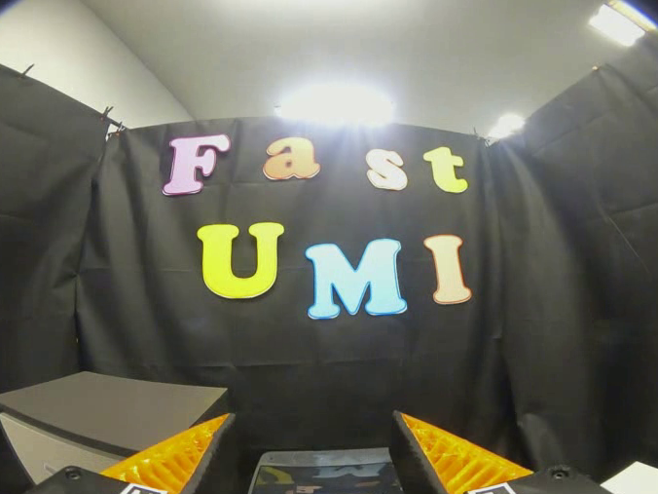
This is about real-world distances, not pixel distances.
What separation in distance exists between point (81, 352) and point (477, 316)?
147.4 cm

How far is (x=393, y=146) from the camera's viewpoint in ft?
4.410

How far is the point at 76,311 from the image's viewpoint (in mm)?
842

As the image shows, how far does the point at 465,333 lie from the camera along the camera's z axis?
1.069 m

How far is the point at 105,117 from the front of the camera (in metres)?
1.069

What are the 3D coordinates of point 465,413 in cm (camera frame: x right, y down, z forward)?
(54.0, 71.0, 98.4)

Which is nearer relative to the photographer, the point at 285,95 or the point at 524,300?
the point at 524,300

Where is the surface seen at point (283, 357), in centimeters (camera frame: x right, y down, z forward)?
(-15.6, 42.9, 102.2)

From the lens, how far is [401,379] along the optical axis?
1005mm

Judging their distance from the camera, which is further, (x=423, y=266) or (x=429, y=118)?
(x=429, y=118)

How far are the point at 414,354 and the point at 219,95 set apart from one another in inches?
116.59

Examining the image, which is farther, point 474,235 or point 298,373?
point 474,235

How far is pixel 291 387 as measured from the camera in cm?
99.0

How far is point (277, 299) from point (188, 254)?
0.386 metres

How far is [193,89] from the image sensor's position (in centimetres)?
244.4

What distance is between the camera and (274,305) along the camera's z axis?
1081 mm

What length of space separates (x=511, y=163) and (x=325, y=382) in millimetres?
1254
